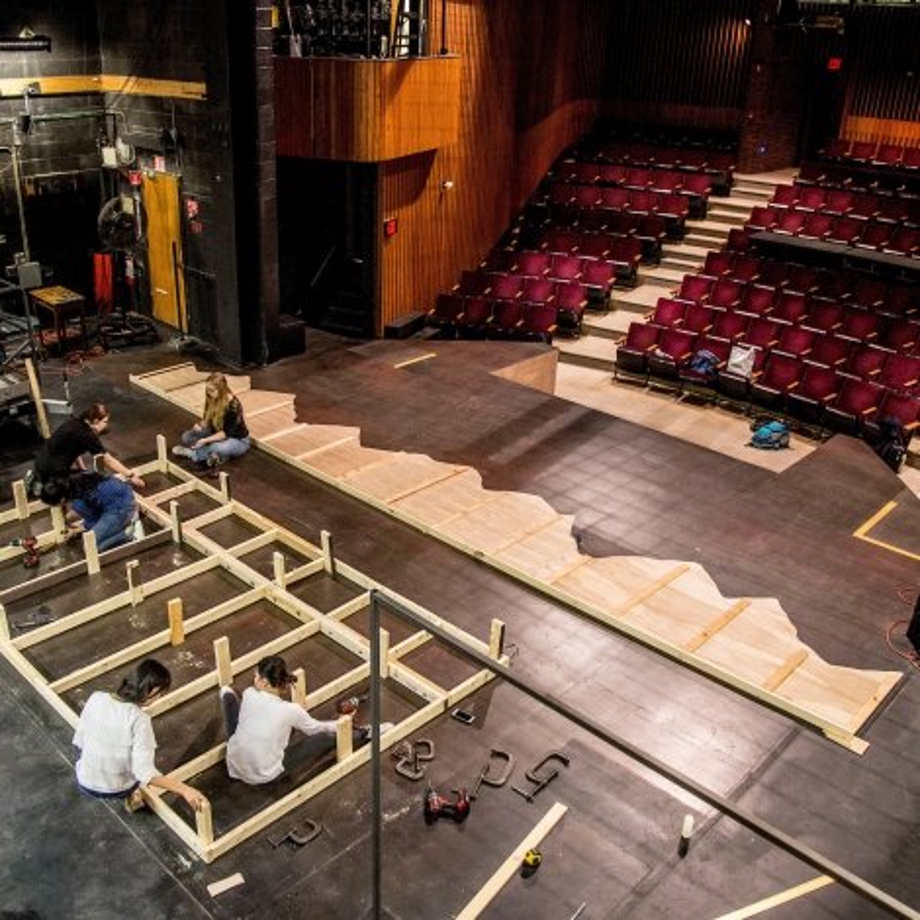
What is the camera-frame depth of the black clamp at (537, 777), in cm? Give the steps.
Edges: (519, 796), (565, 753)
Real span across the view ≈ 32.6 cm
Span in pixels = √((565 − 519)² + (796 − 753)²) = 63 px
Focal length ≈ 980 px
Depth = focal length × real span / span in pixels = 980 × 32.6 / 63 = 507.1 cm
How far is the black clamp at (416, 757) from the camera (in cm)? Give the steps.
Edges: (391, 756), (434, 756)
Real span across the view ≈ 22.9 cm
Span in pixels = 434 − 391 = 43 px
Depth = focal length × real span / span in pixels = 980 × 22.9 / 43 = 521.9 cm
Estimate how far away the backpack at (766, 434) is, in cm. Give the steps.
Edges: (750, 435), (790, 435)
Real span across the view ≈ 38.9 cm
Span in pixels = 790 − 750 = 40 px
Depth = focal length × real span / span in pixels = 980 × 38.9 / 40 = 953.0 cm
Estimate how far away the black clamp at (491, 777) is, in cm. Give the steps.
Edges: (502, 749), (476, 799)
Real span across the view ≈ 28.9 cm
Span in pixels = √((502 − 476)² + (799 − 749)²) = 56 px
Depth = focal length × real span / span in pixels = 980 × 28.9 / 56 = 505.8 cm
